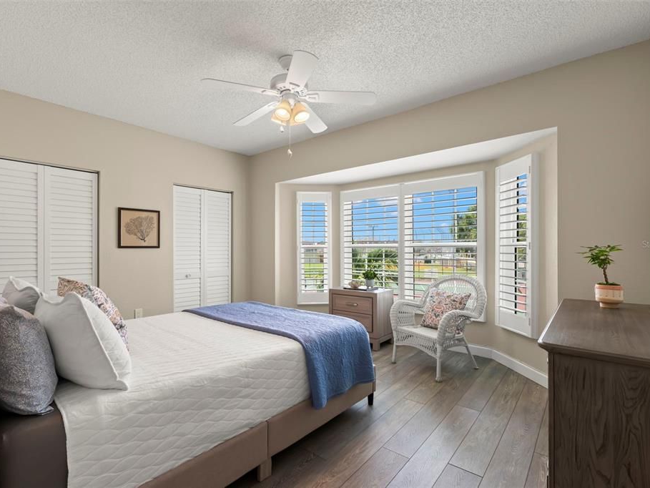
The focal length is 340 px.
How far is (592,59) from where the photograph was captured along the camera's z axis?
2604mm

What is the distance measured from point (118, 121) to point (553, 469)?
460cm

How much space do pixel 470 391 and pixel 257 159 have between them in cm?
411

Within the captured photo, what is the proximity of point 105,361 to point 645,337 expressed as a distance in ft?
6.95

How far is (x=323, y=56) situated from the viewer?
2532 mm

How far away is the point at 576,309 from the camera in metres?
1.91

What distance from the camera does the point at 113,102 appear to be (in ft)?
10.9

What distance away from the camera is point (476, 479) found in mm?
1852

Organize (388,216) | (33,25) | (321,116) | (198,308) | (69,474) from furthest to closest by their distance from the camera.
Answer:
(388,216)
(321,116)
(198,308)
(33,25)
(69,474)

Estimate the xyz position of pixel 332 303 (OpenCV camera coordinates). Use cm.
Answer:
(10, 78, 455)

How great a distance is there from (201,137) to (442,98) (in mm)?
2915

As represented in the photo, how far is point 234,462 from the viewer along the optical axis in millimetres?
1666

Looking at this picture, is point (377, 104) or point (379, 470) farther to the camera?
point (377, 104)

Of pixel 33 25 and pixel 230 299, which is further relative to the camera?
pixel 230 299

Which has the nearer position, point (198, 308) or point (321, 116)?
point (198, 308)

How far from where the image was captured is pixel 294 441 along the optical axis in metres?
1.99

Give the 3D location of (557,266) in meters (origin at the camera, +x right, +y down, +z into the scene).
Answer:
(1.85, 0.18, 2.79)

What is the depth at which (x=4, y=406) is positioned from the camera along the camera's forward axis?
1.14 meters

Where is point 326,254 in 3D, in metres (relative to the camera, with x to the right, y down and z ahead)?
(0.01, 0.15, 5.13)

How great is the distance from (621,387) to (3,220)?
4.44 m

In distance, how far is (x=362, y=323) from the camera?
418 centimetres

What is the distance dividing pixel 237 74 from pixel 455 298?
2.92 metres

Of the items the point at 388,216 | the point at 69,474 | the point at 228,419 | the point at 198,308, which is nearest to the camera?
the point at 69,474
